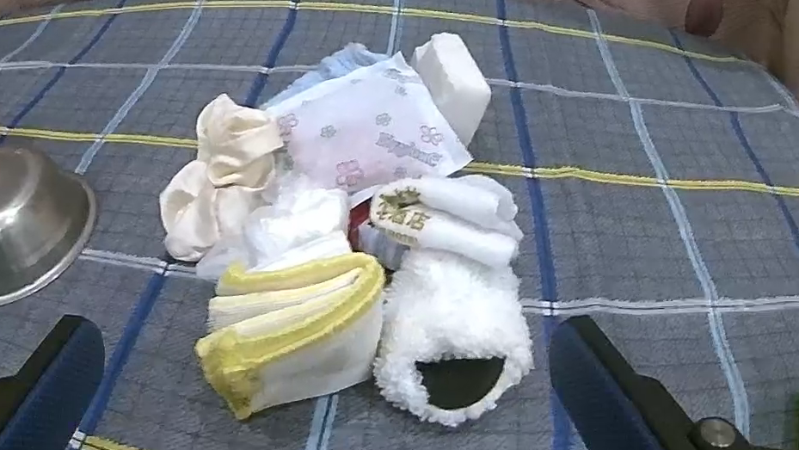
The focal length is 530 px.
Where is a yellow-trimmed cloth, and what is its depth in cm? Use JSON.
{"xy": [294, 330], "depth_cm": 17.4}
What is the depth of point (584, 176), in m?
0.32
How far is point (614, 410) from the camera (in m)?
0.07
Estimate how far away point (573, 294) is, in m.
0.25
